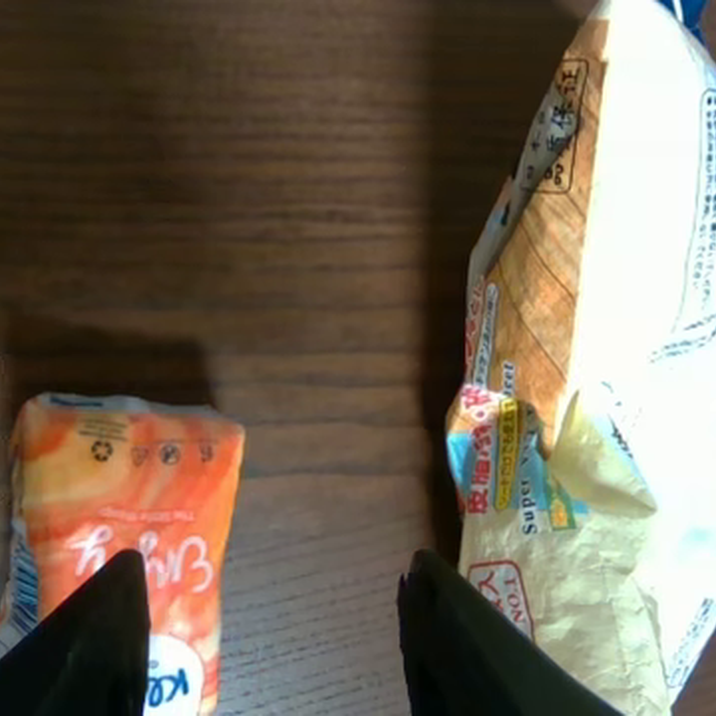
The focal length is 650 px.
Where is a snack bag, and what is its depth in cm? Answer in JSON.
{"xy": [643, 341], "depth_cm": 14.8}
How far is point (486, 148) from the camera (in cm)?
20.7
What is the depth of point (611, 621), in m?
0.144
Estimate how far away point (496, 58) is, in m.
0.208
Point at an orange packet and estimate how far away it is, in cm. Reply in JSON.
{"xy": [122, 528], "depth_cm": 14.0}
